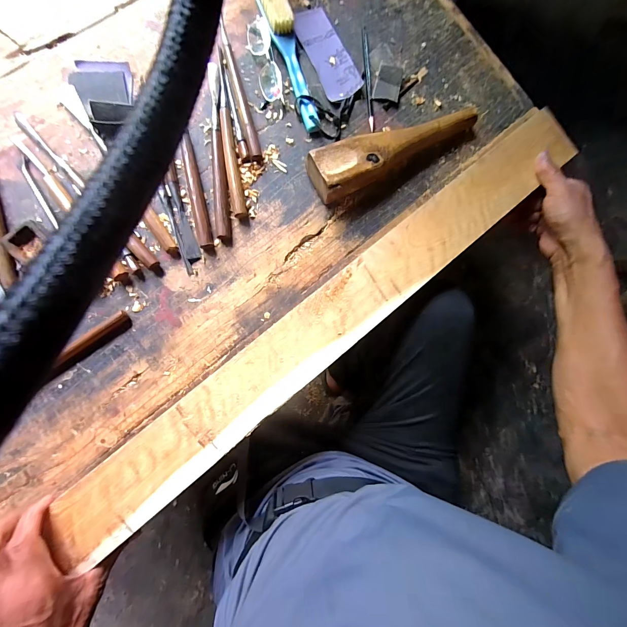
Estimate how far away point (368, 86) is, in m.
0.461
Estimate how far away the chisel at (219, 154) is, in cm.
41.9
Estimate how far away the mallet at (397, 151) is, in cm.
43.7
